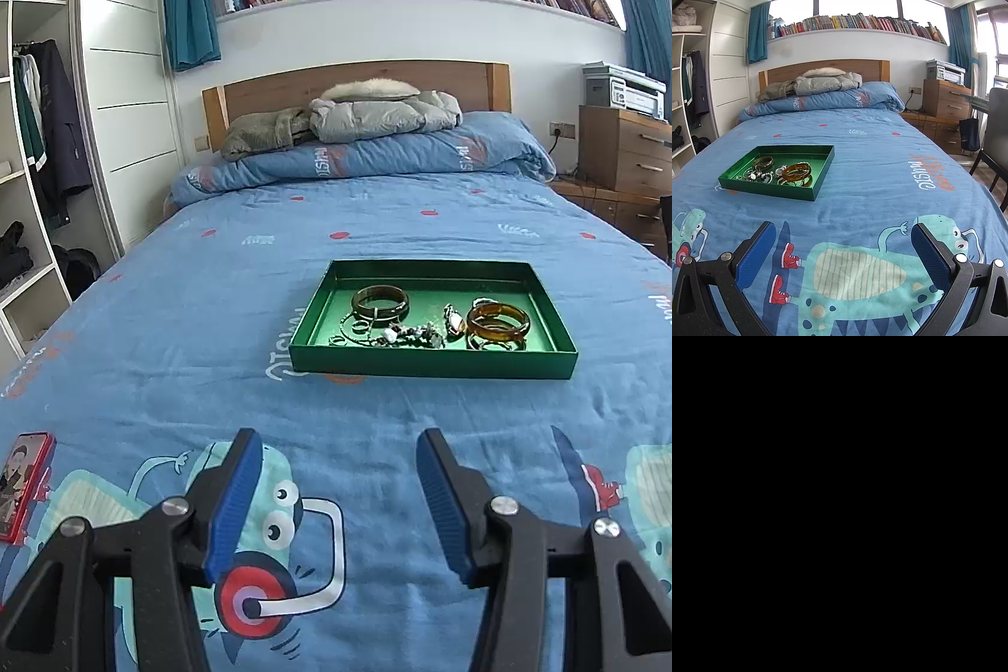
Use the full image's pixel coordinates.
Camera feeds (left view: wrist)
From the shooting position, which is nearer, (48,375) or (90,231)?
(48,375)

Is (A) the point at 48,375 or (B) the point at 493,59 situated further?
(B) the point at 493,59

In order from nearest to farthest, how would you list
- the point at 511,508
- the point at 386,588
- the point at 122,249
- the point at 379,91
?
the point at 511,508
the point at 386,588
the point at 379,91
the point at 122,249

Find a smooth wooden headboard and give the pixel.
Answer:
(285, 90)

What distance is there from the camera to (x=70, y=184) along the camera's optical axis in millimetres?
1019

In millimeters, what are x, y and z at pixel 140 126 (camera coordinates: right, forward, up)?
(-931, 1348, 991)

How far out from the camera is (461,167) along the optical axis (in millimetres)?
1224

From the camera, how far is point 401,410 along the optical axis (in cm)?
32.5

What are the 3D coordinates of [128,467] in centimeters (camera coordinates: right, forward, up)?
(-20.5, 30.3, -12.9)

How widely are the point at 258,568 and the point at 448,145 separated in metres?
1.407

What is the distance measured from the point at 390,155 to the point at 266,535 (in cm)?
130.2

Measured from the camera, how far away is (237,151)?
1253 millimetres

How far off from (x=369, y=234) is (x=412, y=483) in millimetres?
556

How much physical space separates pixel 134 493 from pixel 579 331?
0.525 m

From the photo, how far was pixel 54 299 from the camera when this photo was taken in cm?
109.5

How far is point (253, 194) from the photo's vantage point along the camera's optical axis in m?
1.239

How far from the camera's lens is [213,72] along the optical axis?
1487mm

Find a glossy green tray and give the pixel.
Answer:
(431, 362)

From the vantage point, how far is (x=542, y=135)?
4.993ft
